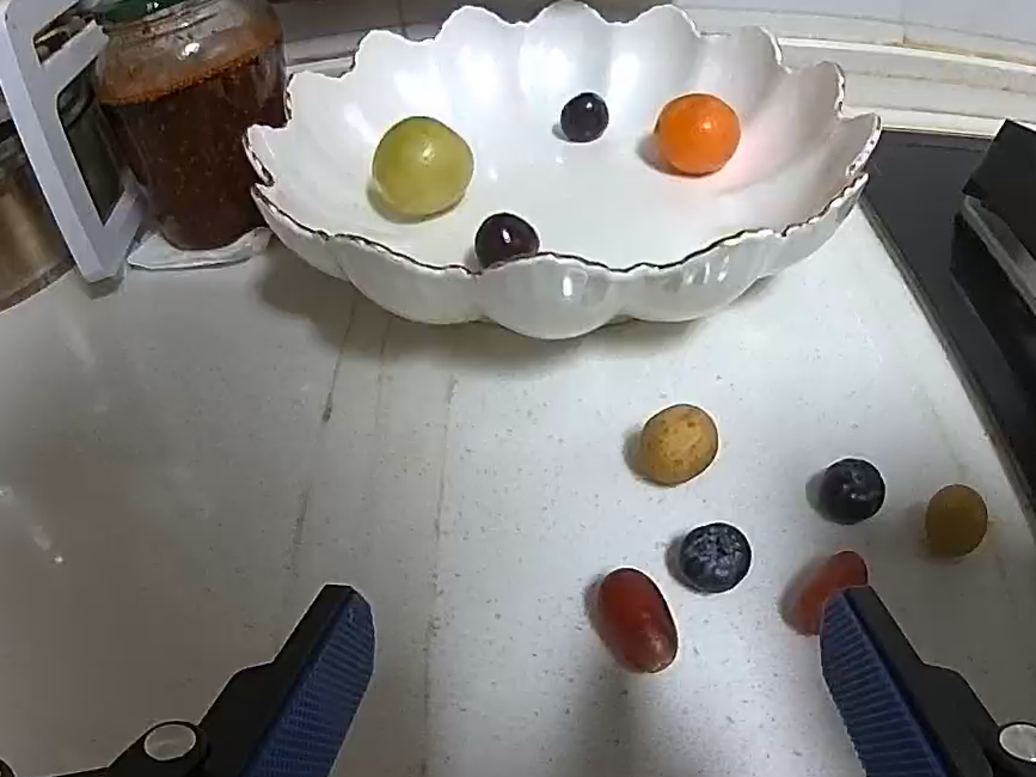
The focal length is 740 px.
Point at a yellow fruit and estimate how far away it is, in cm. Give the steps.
Position in the image: (680, 439)
Opposite edges: (639, 463), (714, 425)
Span in pixels = sqrt((714 - 639)**2 + (463 - 425)**2) = 84 px
Physical span ~ 2.7 cm
Distance from the camera = focal length * physical span / span in pixels = 740 * 2.7 / 84 = 23.8 cm
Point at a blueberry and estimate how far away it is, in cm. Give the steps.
Position in the image: (713, 558)
Opposite edges: (676, 557), (751, 557)
Span in pixels = 751 - 676 = 75 px
Physical span ~ 2.3 cm
Distance from the camera = focal length * physical span / span in pixels = 740 * 2.3 / 75 = 22.7 cm
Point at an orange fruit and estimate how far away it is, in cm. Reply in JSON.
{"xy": [700, 132], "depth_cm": 35.0}
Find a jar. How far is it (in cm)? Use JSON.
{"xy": [189, 67], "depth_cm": 27.8}
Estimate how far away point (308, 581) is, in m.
0.222
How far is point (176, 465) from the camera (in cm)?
25.5
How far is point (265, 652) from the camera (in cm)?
20.4
